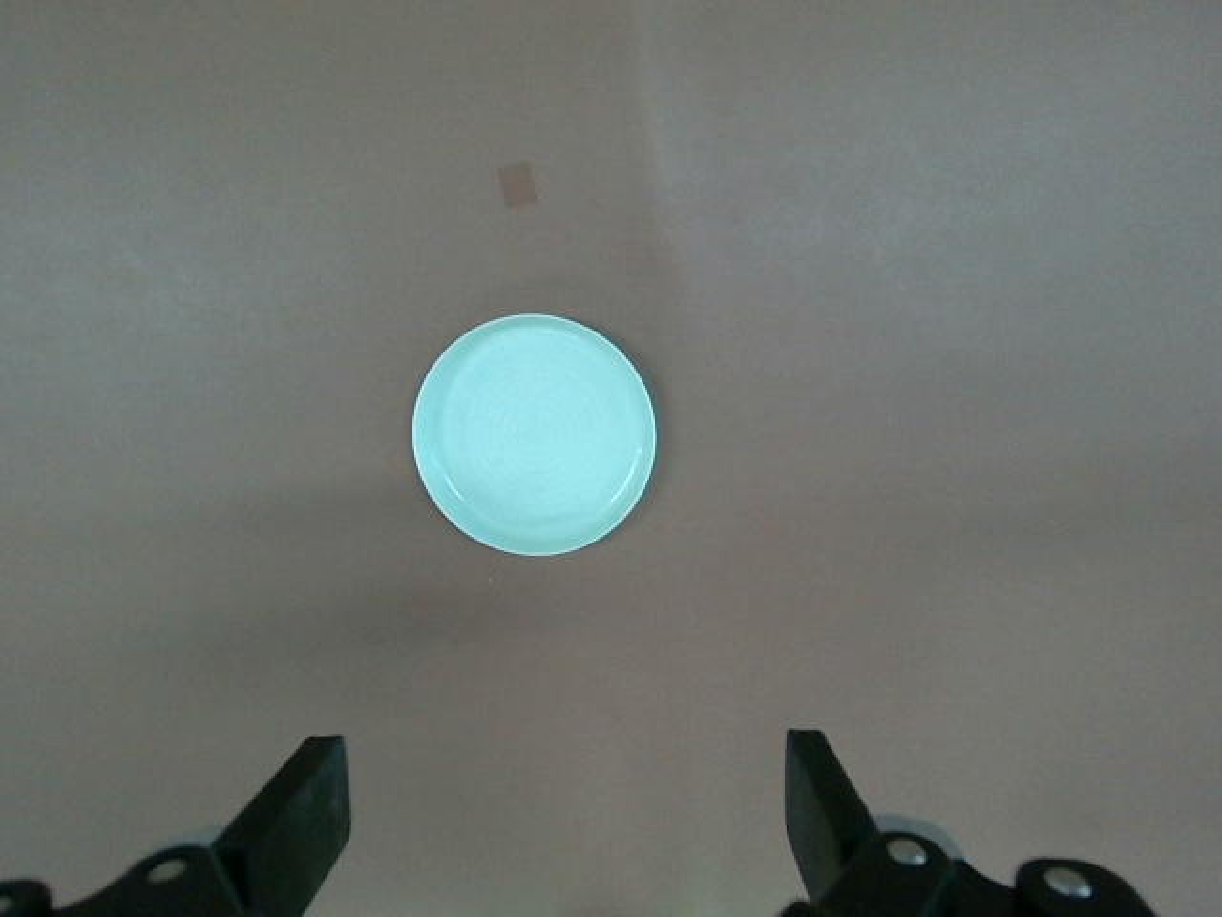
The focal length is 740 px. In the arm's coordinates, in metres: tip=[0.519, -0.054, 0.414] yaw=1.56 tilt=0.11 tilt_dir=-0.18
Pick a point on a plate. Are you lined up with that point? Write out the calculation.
Plate: at (531, 419)
Spot straight below the gripper: (613, 443)
Offset right in the picture ~ -0.062 m
Offset up in the picture ~ 0.020 m
Picture right, in the arm's axes = (cos(yaw), sin(yaw)) = (cos(1.56), sin(1.56)) = (0.011, 1.000)
Picture up, in the arm's axes = (-sin(yaw), cos(yaw)) = (-1.000, 0.011)
Move = offset right * picture right + offset up * picture up = -0.062 * (0.011, 1.000) + 0.020 * (-1.000, 0.011) = (-0.021, -0.062) m
Target = tip + move = (0.519, -0.054) + (-0.021, -0.062) = (0.498, -0.116) m
Length of the move = sqrt((-0.021)**2 + (-0.062)**2) = 0.065 m
Lined up (within 0.02 m)? 0.065 >= 0.02, so no
